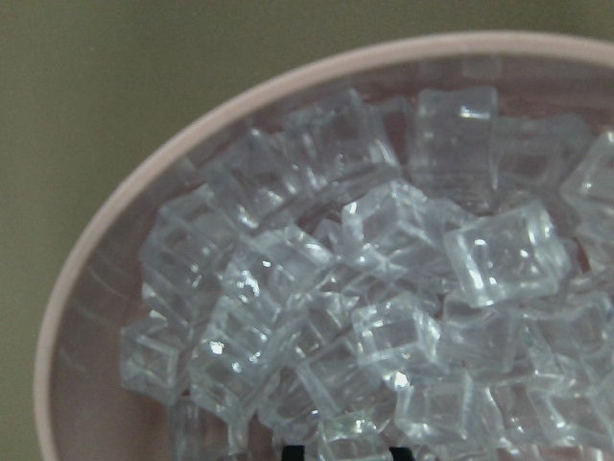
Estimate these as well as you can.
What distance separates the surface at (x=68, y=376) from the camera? 11.2 cm
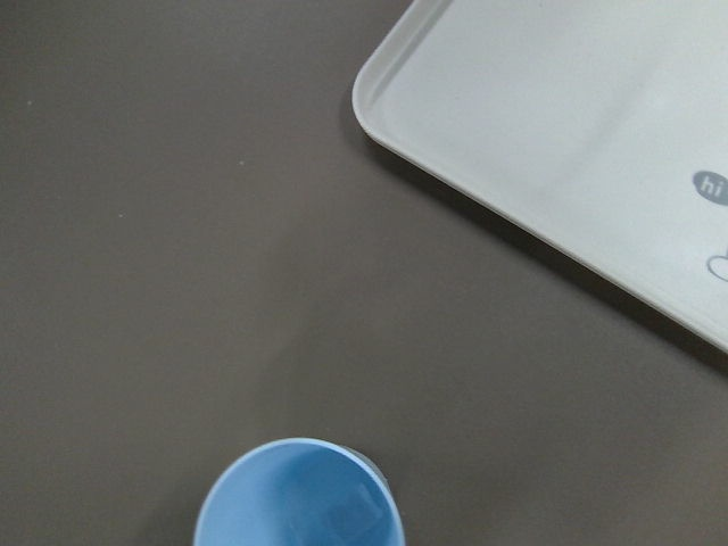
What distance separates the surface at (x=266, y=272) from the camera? 30.0 cm
